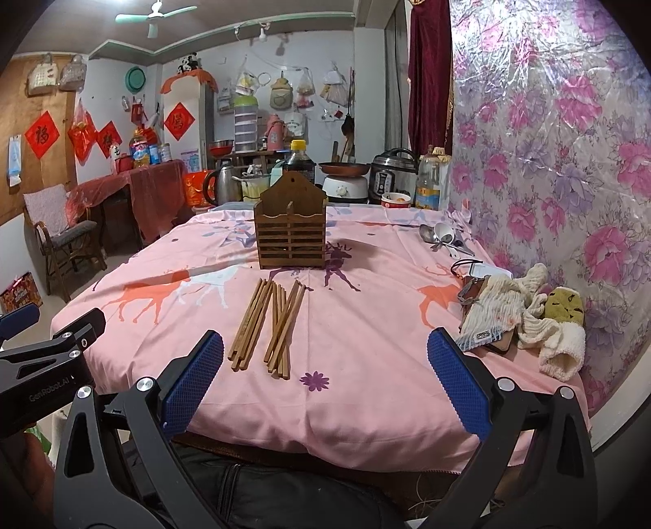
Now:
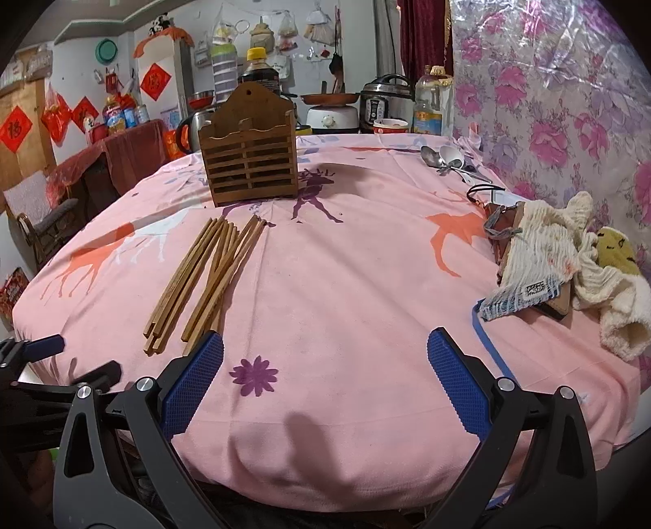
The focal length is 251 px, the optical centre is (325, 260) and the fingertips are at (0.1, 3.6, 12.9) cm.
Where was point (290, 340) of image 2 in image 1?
[333, 363]
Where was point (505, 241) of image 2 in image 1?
[469, 306]
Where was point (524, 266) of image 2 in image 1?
[476, 321]
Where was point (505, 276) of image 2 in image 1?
[463, 328]
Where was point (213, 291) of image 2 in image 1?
[280, 333]
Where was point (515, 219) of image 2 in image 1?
[480, 289]
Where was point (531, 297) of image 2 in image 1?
[479, 340]
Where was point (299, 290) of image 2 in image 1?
[334, 334]
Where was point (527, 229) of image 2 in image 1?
[484, 297]
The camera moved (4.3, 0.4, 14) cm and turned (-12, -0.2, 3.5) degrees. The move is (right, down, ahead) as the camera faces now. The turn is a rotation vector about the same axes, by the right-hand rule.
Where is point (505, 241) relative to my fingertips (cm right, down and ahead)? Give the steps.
Match in image 1: (469, 306)
Lens distortion: too large to triangulate
Depth by eye ≈ 21.3 cm
Right of the camera ≈ 18.8 cm
Down from the camera ≈ -1.9 cm
Offset = (right, down, depth) - fingertips = (18.8, -1.9, 21.3) - (0.1, 3.6, 12.9) = (18.7, -5.5, 8.4) cm
Between the fingers? no
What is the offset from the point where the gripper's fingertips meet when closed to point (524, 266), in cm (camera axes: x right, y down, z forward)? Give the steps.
Match in image 1: (476, 321)
Lens distortion: too large to triangulate
Depth by eye ≈ 16.8 cm
Right of the camera ≈ 17.3 cm
Down from the camera ≈ 0.6 cm
Offset = (right, down, depth) - fingertips = (17.3, 0.6, 16.8) - (0.1, 3.6, 12.9) = (17.2, -3.0, 3.9) cm
Between the fingers? no
